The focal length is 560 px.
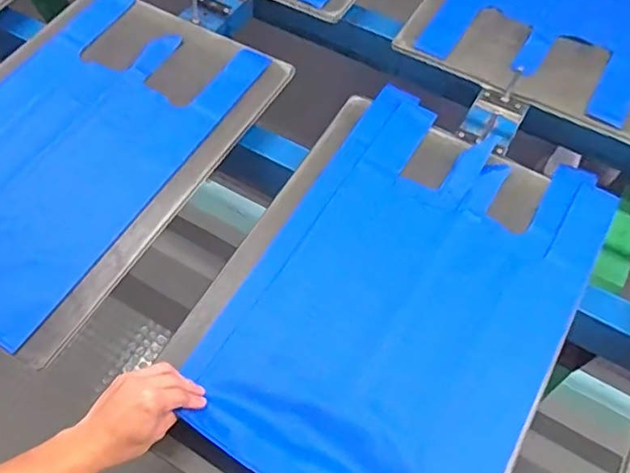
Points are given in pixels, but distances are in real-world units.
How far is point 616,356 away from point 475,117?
40.8 cm

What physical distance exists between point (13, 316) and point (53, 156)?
0.254 m

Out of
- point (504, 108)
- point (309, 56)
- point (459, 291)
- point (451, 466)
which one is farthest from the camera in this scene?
point (309, 56)

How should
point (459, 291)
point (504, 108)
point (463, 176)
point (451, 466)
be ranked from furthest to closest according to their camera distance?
1. point (504, 108)
2. point (463, 176)
3. point (459, 291)
4. point (451, 466)

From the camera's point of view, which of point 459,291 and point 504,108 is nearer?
point 459,291

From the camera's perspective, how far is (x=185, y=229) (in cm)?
145.6

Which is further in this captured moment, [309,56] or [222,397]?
[309,56]

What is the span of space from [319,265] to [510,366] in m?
0.258

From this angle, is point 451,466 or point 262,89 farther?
point 262,89

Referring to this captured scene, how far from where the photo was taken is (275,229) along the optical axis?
0.755 meters

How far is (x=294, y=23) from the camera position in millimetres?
1069

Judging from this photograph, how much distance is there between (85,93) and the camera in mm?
850

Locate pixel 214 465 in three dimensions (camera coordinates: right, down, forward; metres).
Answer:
(-0.110, 0.250, 0.586)

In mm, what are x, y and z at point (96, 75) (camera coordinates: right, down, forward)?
(-343, -252, 870)

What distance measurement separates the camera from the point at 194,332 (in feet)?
2.169

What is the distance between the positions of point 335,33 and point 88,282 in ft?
2.206

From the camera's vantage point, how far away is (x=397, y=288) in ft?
2.381

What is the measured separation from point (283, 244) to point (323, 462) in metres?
0.284

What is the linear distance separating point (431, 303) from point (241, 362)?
0.250m

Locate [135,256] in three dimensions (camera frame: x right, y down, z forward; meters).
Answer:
(-0.238, 0.026, 0.719)

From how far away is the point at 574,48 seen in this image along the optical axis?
98.7 cm

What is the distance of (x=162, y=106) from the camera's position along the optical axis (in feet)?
2.812

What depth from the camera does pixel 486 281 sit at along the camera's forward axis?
29.70 inches
